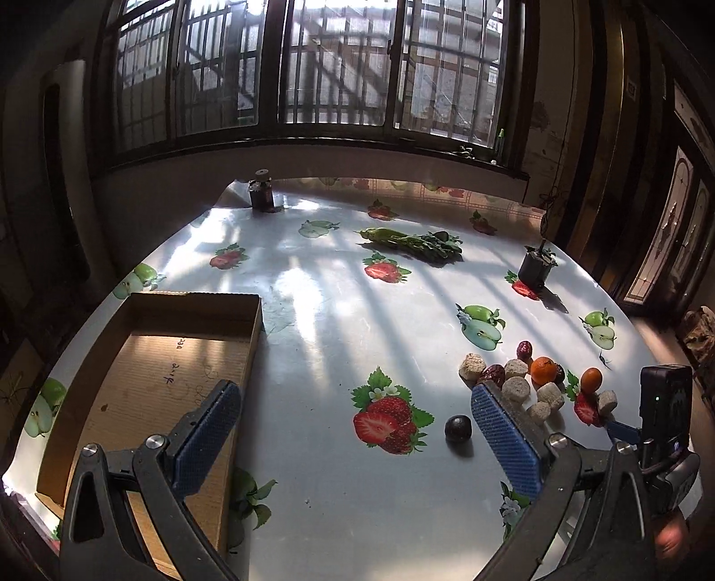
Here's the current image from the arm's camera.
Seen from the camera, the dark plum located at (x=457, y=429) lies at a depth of 207 millimetres.
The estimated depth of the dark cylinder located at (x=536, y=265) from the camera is 413 millimetres.
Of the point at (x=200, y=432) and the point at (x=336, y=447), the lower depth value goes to the point at (x=200, y=432).
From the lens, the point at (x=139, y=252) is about 1439 millimetres away.
